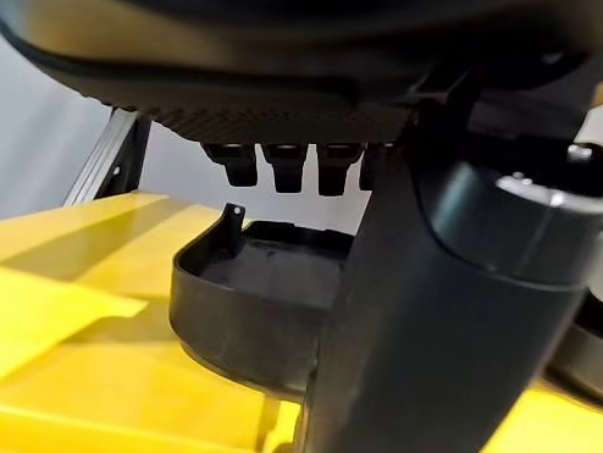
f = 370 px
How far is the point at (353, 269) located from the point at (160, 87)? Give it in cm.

The distance is about 4.6 centimeters.

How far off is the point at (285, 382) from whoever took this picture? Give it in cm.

Approximately 14.8 centimeters.

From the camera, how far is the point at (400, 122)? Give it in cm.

Around 7.4 centimeters.

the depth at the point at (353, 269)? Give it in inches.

Roughly 2.8 inches.

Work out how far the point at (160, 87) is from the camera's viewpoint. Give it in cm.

Roughly 6.1 centimeters from the viewpoint.

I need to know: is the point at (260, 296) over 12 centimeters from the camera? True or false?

True.

